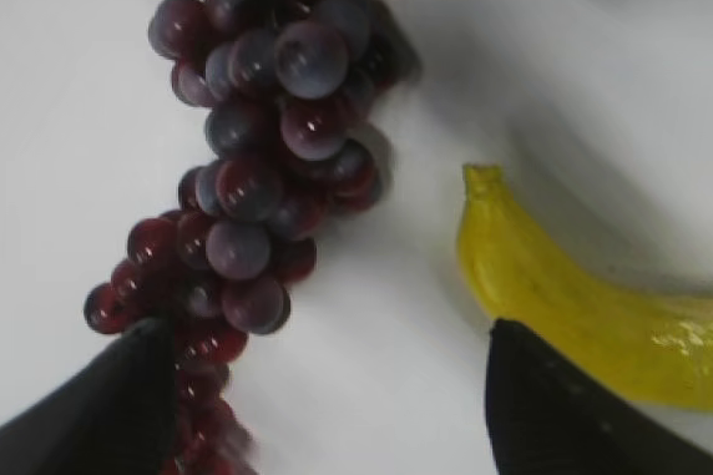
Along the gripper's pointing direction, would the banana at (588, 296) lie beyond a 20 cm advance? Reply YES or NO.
NO
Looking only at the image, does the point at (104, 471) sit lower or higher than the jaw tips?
lower
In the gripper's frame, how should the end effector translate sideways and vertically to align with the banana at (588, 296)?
right by 3.3 in, down by 1.0 in
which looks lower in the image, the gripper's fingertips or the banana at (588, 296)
the gripper's fingertips
